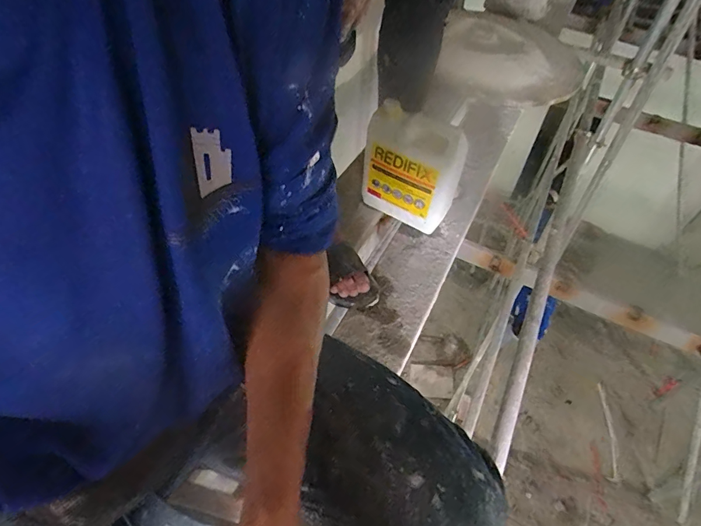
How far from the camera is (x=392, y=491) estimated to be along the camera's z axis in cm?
32.4

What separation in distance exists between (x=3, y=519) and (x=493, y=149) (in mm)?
1335

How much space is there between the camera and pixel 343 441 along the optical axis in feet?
1.169

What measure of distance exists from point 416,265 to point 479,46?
3.638ft

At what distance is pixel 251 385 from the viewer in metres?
0.345

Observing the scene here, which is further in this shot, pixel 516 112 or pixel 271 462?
pixel 516 112

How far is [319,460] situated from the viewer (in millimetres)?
361

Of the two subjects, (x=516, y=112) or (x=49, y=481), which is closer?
(x=49, y=481)

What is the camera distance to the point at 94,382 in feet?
0.948

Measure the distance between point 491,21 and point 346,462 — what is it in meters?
1.832

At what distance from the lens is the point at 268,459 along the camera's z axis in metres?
0.297

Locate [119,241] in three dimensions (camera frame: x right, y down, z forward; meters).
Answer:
(-0.118, -0.011, 0.219)

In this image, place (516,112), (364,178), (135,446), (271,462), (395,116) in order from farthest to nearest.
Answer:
(516,112), (364,178), (395,116), (135,446), (271,462)

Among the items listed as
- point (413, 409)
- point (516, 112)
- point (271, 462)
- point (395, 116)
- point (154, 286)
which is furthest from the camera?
point (516, 112)

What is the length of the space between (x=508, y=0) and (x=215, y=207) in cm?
236.7

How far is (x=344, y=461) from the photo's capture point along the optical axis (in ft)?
1.141

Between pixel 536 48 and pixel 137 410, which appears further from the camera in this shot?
pixel 536 48

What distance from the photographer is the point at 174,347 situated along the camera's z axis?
29.2 cm

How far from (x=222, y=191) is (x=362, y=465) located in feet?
0.777

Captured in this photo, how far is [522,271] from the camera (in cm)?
265.2

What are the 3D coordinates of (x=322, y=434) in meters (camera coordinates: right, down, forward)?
(-0.024, 0.147, 0.367)

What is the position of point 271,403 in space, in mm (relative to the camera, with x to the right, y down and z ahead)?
(-60, 108, 326)

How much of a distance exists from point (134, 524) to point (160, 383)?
0.204 metres
